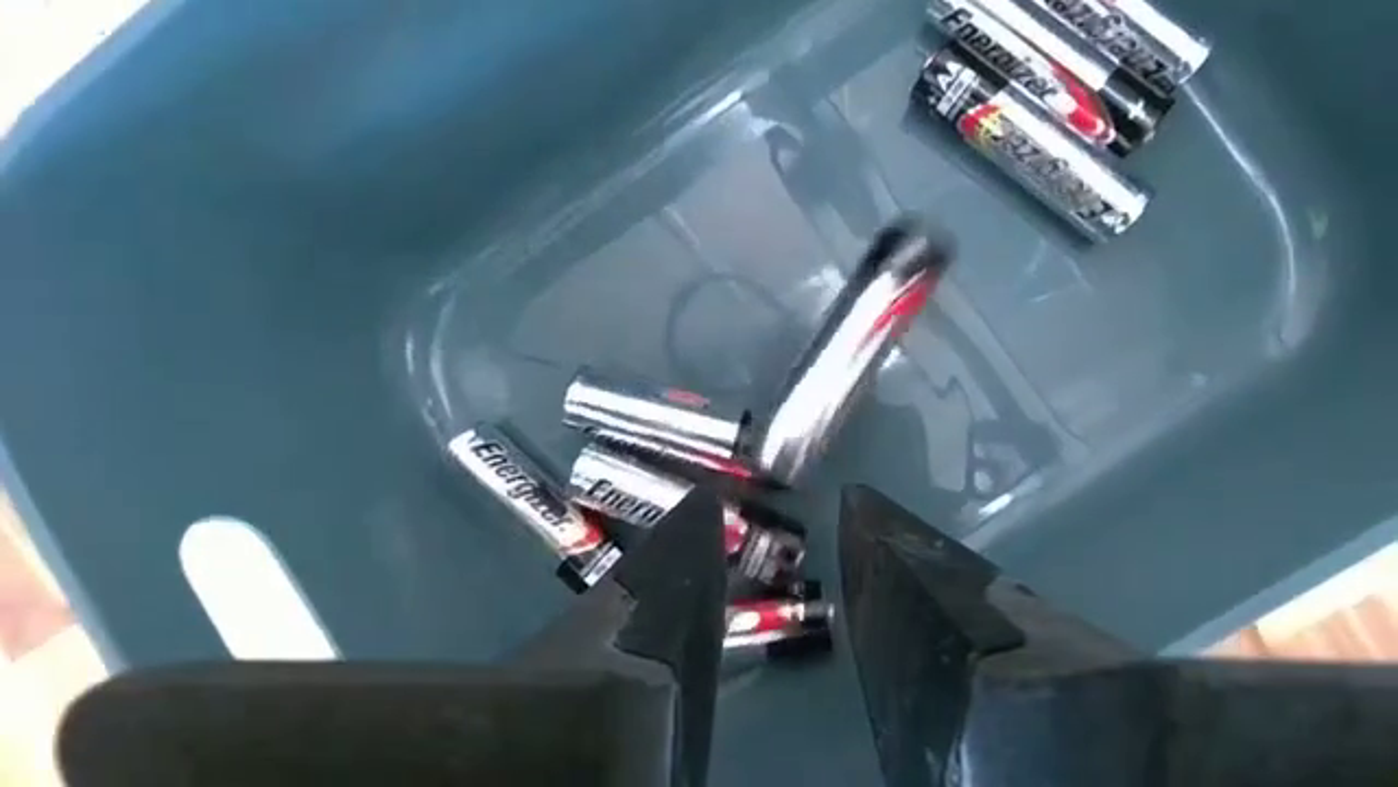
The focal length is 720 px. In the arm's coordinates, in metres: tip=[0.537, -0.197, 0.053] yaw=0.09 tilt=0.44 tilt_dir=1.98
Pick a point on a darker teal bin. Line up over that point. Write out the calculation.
Darker teal bin: at (265, 285)
Where the gripper would land: (785, 504)
Error right in the picture ≈ -0.087 m
Error up in the picture ≈ 0.039 m
Picture right, in the arm's axes = (cos(yaw), sin(yaw)) = (cos(0.09), sin(0.09)) = (0.996, 0.090)
Picture up, in the arm's axes = (-sin(yaw), cos(yaw)) = (-0.090, 0.996)
Move = error right × picture right + error up × picture up = -0.087 × (0.996, 0.090) + 0.039 × (-0.090, 0.996) = (-0.090, 0.031) m
Goal = tip + move = (0.537, -0.197) + (-0.090, 0.031) = (0.447, -0.166) m
Distance to move = √((-0.090)² + 0.031²) = 0.095 m
Lined up already (within 0.02 m)? 0.095 ≥ 0.02, so no
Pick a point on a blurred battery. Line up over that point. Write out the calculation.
Blurred battery: at (848, 348)
Where the gripper would land: (785, 504)
Error right in the picture ≈ 0.013 m
Error up in the picture ≈ 0.029 m
Picture right, in the arm's axes = (cos(yaw), sin(yaw)) = (cos(0.09), sin(0.09)) = (0.996, 0.090)
Picture up, in the arm's axes = (-sin(yaw), cos(yaw)) = (-0.090, 0.996)
Move = error right × picture right + error up × picture up = 0.013 × (0.996, 0.090) + 0.029 × (-0.090, 0.996) = (0.010, 0.030) m
Goal = tip + move = (0.537, -0.197) + (0.010, 0.030) = (0.547, -0.167) m
Distance to move = √(0.010² + 0.030²) = 0.032 m
Lined up already (within 0.02 m)? 0.032 ≥ 0.02, so no
